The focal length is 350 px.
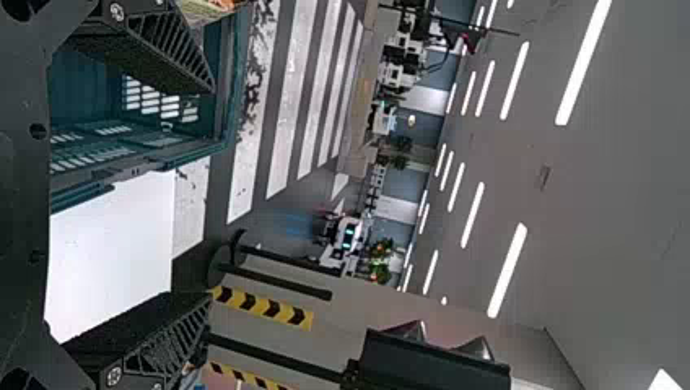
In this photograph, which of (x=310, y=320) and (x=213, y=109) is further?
(x=310, y=320)

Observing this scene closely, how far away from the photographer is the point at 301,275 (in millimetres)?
3160

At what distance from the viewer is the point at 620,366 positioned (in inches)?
82.46

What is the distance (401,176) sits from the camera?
12991 mm

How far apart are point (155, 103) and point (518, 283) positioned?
409.0 cm

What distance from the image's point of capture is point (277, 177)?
11.459 ft

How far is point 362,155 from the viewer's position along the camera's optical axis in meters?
7.38

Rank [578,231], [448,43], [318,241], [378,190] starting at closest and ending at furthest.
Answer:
[578,231] → [448,43] → [318,241] → [378,190]

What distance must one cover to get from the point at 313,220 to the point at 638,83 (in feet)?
14.48

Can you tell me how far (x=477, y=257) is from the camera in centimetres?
544.9

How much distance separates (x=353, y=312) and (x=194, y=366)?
3.944 feet

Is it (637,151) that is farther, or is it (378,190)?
(378,190)

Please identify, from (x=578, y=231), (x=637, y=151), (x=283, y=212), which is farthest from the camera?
(x=283, y=212)

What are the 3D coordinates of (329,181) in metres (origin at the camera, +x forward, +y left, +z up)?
(6.418, 0.284, 0.221)

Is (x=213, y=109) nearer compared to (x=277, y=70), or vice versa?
(x=213, y=109)

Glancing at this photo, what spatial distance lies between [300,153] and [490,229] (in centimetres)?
306.5

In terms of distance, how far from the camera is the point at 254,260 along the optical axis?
3227mm

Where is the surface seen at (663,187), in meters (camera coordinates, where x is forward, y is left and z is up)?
(2.108, -1.917, 0.034)

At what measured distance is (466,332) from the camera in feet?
8.98

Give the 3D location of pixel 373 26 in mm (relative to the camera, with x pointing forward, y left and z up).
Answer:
(6110, -491, 2903)

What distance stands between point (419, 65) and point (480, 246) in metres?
5.88

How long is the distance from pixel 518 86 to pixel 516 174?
1740 millimetres

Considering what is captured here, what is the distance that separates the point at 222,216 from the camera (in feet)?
8.28
